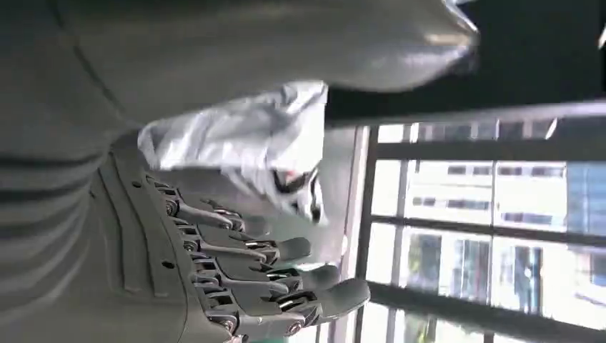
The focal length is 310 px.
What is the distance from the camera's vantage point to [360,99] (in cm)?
38.7

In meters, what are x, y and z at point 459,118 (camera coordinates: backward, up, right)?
(-0.334, 0.060, 0.170)

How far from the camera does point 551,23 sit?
291mm

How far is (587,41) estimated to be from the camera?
27.5cm

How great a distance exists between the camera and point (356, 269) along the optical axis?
1.983m

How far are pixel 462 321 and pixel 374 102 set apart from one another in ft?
5.718

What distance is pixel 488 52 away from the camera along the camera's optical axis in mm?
316

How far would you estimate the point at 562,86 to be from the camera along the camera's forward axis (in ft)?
0.912

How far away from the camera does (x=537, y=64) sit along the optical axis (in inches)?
11.47

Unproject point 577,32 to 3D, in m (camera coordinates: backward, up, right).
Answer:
(-0.280, 0.130, 0.250)

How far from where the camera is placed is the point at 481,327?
5.306ft

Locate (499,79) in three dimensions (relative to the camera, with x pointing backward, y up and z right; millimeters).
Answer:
(-307, 95, 196)

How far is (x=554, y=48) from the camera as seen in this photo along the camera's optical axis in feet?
0.941
